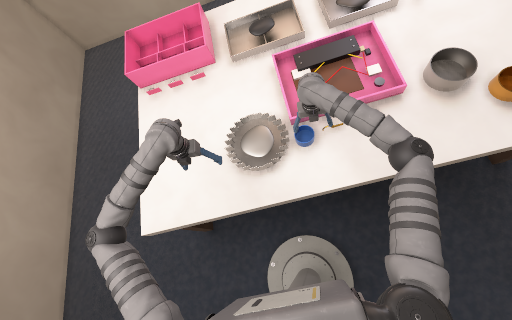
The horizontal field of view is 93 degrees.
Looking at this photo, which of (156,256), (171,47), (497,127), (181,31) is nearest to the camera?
(497,127)

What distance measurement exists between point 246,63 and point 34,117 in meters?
2.022

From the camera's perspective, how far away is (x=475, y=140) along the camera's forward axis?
3.188ft

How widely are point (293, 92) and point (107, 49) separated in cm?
267.4

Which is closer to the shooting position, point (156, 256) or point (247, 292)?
point (247, 292)

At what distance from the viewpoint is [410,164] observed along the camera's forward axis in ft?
1.865

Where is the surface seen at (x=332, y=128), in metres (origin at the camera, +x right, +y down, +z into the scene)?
(0.356, -0.147, 1.127)

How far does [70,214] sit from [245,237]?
165.7 cm

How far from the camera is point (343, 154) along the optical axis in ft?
3.534

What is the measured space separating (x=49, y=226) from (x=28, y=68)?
142.1 cm

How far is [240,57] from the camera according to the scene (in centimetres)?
136.4

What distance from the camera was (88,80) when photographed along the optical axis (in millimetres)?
2728

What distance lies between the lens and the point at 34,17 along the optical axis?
93.18 inches

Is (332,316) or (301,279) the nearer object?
(332,316)

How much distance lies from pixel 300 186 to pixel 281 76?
590mm

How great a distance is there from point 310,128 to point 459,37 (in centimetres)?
81.2

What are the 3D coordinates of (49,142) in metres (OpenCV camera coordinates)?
(-1.858, -0.157, 2.179)

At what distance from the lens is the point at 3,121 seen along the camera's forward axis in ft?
6.122

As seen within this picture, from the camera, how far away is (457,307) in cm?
137.5

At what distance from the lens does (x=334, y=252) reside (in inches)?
61.69

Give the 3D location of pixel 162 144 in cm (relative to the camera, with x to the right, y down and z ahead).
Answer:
(-25.1, -4.2, 65.1)

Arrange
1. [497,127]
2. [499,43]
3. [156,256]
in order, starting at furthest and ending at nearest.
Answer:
[156,256] > [499,43] > [497,127]

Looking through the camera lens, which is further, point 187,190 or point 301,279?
point 187,190
